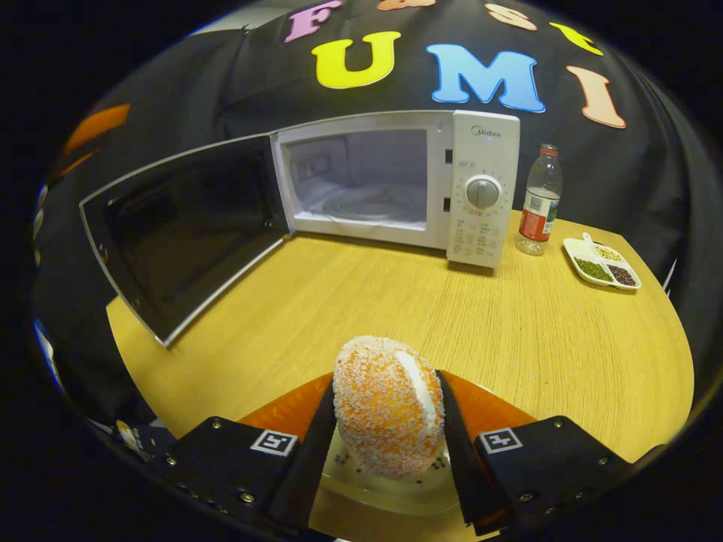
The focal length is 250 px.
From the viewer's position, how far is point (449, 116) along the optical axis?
0.23 m

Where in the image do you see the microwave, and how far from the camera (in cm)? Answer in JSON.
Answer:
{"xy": [483, 150], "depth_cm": 21.9}

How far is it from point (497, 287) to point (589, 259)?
228 mm

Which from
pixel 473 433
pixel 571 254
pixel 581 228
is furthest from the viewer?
pixel 581 228

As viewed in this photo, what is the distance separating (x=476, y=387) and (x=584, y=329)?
242 mm

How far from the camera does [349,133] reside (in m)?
0.30

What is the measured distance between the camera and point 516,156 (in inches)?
8.05

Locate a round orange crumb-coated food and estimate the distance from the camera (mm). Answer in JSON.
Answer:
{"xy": [385, 421], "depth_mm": 87}

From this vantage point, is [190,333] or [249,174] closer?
[190,333]

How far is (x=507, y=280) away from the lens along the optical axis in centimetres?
30.5

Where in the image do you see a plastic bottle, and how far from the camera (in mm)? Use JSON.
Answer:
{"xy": [539, 199], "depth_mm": 294}

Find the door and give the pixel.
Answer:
(181, 226)

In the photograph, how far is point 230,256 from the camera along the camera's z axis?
1.141ft

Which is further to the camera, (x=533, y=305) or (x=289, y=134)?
(x=289, y=134)

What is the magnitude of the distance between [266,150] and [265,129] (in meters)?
0.58

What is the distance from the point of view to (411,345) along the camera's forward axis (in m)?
0.24

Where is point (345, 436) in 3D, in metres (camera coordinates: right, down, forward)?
(-0.010, 0.090, 0.090)

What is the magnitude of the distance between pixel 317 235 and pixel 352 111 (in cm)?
53.4

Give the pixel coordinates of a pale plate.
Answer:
[385,489]

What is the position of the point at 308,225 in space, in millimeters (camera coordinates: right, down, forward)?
(-101, -97, 442)

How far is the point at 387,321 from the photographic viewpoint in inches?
10.68

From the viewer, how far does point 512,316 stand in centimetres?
24.8
